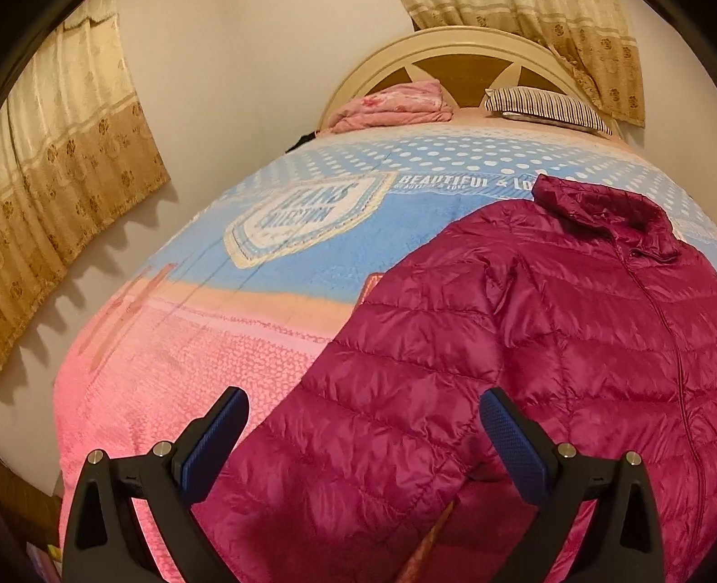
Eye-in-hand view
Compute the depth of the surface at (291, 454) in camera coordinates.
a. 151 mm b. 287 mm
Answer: a
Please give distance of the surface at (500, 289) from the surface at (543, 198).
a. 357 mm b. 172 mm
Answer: b
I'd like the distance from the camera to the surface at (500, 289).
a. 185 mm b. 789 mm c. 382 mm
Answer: a
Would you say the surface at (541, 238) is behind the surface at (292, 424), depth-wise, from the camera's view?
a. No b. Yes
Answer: b
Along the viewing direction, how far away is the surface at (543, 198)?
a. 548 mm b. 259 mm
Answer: b
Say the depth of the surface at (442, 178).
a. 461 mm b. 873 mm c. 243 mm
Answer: a
